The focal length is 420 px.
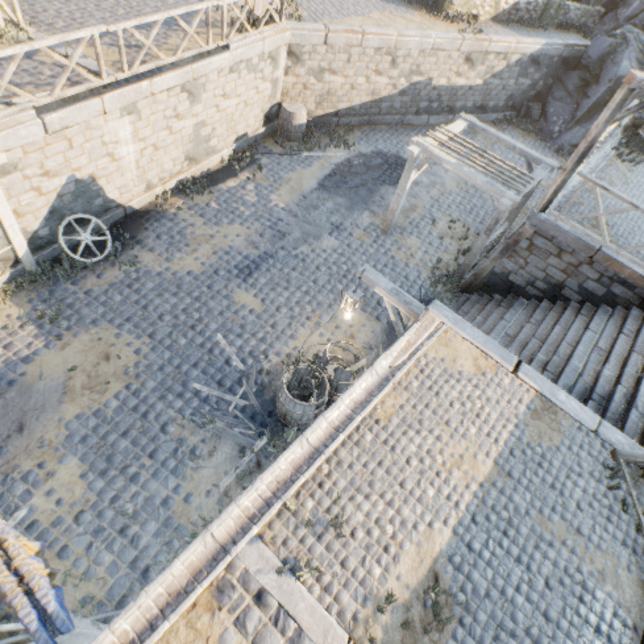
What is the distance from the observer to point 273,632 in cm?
406

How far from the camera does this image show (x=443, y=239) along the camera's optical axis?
46.0 ft

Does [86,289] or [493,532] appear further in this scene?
[86,289]

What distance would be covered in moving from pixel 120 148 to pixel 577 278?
1159 centimetres

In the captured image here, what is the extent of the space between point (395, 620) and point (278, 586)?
1.27 meters

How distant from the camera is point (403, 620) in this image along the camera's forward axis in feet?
14.3

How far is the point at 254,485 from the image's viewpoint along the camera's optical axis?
4789mm

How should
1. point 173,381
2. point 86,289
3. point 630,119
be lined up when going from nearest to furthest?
point 173,381, point 86,289, point 630,119

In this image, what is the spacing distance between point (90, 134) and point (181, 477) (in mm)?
7853

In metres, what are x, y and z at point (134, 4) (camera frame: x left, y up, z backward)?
(5.67, 9.62, -12.78)

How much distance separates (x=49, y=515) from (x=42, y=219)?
21.2 feet

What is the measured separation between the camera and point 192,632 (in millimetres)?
3939

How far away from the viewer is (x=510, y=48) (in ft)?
58.7

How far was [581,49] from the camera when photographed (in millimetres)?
19535

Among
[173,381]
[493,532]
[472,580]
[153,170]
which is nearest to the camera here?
[472,580]

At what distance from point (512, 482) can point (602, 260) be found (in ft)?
20.9

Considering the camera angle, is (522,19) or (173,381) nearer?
(173,381)

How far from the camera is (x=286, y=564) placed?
14.6 ft

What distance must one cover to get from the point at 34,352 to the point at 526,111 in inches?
908

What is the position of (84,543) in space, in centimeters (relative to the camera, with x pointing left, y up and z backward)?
(393, -367, -694)

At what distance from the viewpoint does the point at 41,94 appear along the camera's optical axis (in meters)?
8.87

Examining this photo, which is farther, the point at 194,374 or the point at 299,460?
the point at 194,374

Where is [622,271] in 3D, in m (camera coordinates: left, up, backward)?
(-6.54, 1.09, -9.25)
